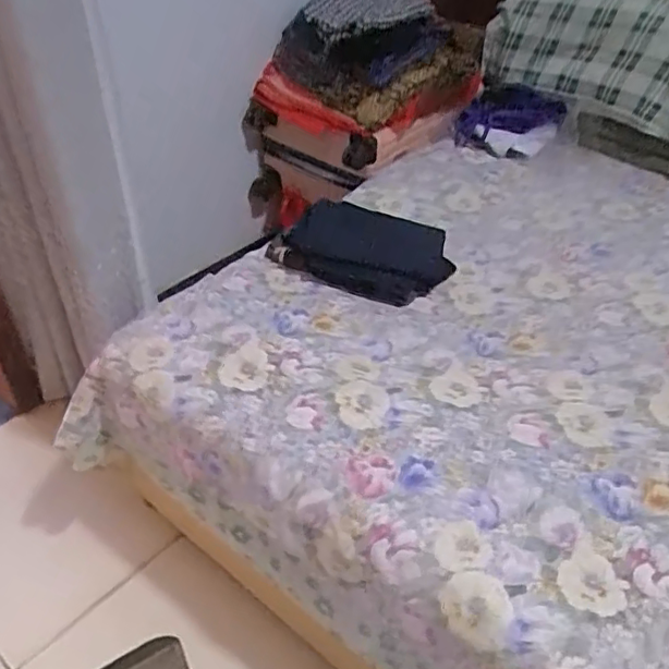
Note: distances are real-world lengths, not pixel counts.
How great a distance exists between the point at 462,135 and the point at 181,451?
3.972 ft

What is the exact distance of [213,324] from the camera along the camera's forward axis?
3.929 ft

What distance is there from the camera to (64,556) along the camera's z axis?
1.433m

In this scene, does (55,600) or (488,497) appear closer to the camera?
(488,497)

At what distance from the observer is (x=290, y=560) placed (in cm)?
104.6

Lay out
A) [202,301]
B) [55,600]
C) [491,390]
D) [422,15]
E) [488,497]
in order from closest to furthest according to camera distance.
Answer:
[488,497] < [491,390] < [202,301] < [55,600] < [422,15]

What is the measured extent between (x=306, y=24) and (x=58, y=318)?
35.37 inches

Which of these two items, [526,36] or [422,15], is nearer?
[422,15]

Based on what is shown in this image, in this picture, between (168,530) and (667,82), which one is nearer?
(168,530)

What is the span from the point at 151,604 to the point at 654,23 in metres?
1.912

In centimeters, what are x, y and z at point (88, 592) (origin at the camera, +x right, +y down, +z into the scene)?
(-52.9, 55.5, 138.3)

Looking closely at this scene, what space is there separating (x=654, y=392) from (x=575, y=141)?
913 millimetres

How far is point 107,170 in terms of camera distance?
1105 millimetres

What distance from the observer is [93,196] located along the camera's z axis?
1.139 m

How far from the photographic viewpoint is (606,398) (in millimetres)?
1117

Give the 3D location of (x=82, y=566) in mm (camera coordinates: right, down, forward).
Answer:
(-556, 510, 1415)

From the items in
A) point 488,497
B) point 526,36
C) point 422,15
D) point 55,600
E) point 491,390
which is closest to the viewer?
point 488,497

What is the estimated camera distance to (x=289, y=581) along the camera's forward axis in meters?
1.050

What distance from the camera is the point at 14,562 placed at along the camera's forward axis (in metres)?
1.432

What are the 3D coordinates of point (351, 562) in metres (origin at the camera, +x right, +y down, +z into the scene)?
(0.025, 0.334, 0.941)

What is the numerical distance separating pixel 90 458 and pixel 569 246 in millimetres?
1128

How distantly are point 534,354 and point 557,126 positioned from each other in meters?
0.807

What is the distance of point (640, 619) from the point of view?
820 mm
